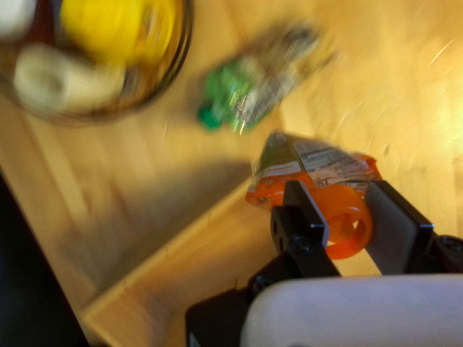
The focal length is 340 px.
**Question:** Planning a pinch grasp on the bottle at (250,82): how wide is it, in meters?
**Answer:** Just about 0.065 meters.

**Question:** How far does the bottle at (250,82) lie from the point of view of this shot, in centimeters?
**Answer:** The camera is 35.9 centimeters from the bottle at (250,82).

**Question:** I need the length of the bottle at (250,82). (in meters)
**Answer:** It measures roughly 0.145 meters.

